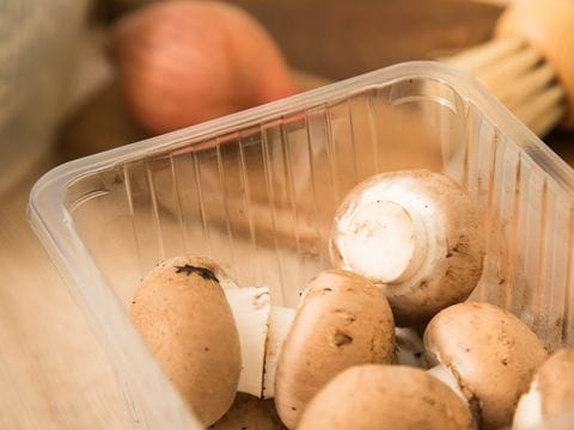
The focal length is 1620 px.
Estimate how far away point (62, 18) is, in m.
0.624
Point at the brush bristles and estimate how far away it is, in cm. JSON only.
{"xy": [517, 80], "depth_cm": 60.6}
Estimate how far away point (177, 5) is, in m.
0.638
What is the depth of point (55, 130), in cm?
65.6
